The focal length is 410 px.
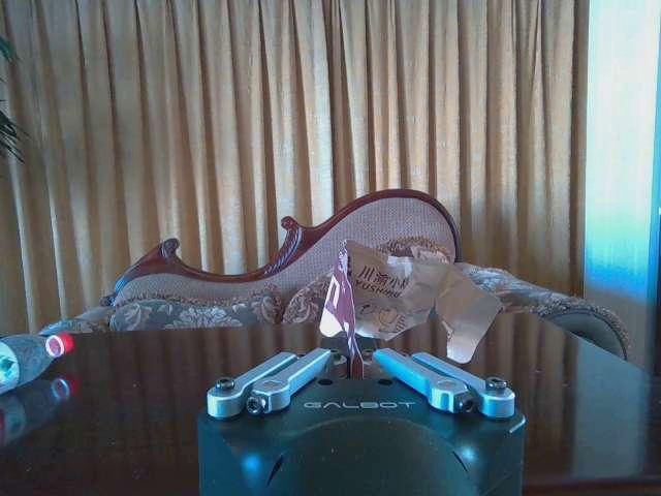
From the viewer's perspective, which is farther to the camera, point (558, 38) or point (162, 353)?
point (558, 38)

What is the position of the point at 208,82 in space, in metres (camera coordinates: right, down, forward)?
(-0.688, -0.981, 2.337)

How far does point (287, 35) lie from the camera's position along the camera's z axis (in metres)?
2.315

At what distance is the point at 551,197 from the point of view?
8.167 feet

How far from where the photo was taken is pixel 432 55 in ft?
7.850

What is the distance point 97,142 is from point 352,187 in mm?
1525

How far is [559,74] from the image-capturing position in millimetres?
2414

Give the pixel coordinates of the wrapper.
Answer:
[399,300]

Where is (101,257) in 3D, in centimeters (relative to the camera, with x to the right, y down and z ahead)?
(-136.5, 4.3, 243.7)

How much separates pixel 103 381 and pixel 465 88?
2.480 metres

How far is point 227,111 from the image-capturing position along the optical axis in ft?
7.702

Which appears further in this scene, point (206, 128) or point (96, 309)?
point (206, 128)

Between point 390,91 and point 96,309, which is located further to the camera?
point 390,91

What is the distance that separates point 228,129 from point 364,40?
3.115 ft

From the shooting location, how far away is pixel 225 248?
2.445 m

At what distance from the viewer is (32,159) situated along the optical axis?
7.681ft

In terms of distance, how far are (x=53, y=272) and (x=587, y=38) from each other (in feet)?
11.323

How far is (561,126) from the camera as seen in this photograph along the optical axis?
243.4cm
